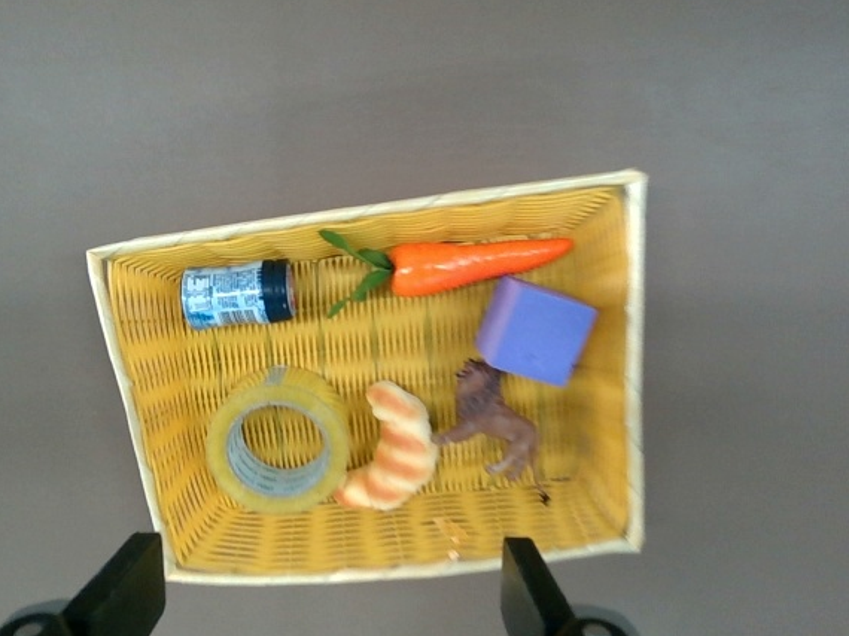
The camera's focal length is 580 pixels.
Prompt: Were the tape dragged directly away from the gripper, would it drift left or right in this view?
Response: Left.

Prompt: In a selfie-style mirrored version of this photo, is the tape on the left side?
Response: No.

